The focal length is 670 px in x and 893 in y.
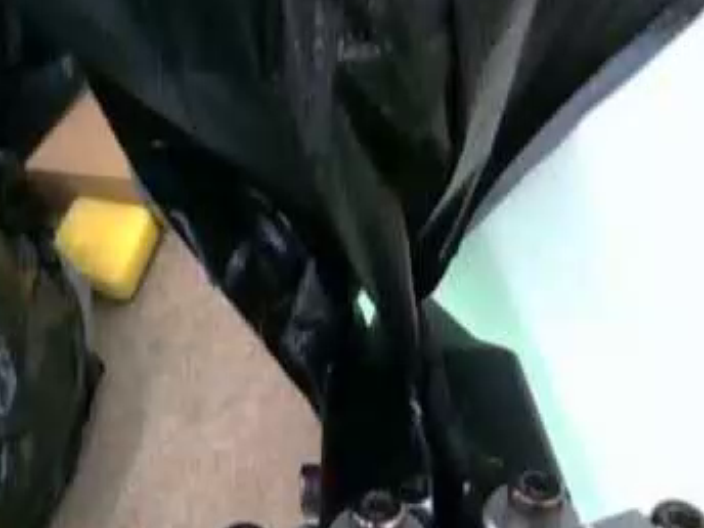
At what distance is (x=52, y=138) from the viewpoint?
679 mm

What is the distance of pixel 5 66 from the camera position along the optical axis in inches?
26.69

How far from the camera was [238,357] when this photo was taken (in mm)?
542

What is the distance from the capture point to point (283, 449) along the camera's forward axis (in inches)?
19.20

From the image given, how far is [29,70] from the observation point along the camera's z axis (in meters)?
0.686

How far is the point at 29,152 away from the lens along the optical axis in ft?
2.247

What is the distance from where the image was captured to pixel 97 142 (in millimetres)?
652

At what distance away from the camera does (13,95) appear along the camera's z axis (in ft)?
2.231

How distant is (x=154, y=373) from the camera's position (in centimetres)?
56.2
